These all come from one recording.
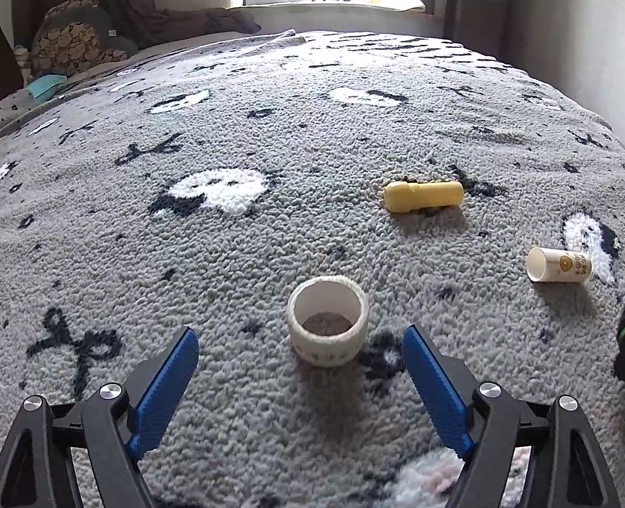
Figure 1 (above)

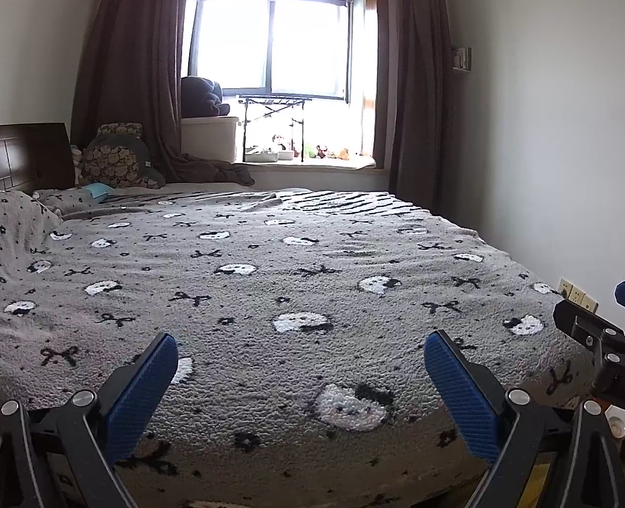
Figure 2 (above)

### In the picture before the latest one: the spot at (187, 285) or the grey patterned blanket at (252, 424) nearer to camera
grey patterned blanket at (252, 424)

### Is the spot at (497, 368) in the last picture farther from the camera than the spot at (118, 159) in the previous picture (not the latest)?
yes

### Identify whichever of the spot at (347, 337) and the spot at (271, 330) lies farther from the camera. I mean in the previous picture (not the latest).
spot at (271, 330)

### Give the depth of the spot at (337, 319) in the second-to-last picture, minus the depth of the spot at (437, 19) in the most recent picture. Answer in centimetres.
-139.5

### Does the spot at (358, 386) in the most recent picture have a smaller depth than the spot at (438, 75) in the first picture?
yes

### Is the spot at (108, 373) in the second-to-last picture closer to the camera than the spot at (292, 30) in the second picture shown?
yes

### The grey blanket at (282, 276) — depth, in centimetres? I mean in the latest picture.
65.0

